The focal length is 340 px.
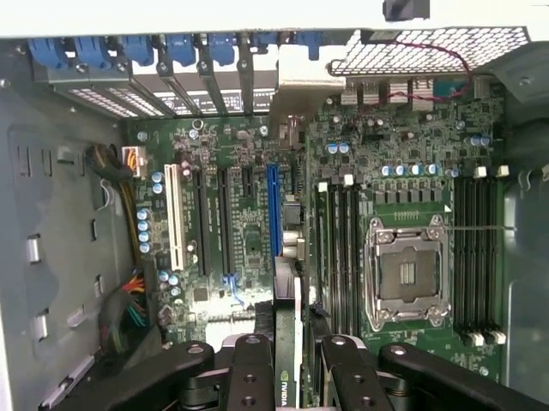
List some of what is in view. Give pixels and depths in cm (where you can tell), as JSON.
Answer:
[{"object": "bare processor socket", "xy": [404, 271], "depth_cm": 29.7}, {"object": "gpu", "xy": [289, 377]}, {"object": "motherboard", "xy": [250, 230], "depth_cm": 28.8}]

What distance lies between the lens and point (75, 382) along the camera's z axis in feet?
0.606

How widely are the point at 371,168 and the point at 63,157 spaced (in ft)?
0.745

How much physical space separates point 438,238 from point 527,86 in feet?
0.434

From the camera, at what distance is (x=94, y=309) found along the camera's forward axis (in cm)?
21.9

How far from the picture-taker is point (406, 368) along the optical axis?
0.092 m

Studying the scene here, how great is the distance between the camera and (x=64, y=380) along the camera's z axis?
18.0 cm

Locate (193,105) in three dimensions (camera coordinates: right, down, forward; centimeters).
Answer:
(-5.8, -7.5, 24.2)

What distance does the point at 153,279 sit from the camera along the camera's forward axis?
0.276m

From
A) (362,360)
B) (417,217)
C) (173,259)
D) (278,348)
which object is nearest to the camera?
(362,360)

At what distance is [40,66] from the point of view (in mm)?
165

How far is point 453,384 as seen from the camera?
0.273 feet

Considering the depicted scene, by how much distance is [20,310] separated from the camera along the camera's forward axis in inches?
5.92

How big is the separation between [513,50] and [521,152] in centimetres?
10.2

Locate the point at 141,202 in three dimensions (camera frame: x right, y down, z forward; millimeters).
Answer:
(-110, -6, 280)

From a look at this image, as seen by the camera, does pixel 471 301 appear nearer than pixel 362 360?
No

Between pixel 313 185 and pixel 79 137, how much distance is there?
0.176 meters

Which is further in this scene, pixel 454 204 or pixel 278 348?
pixel 454 204
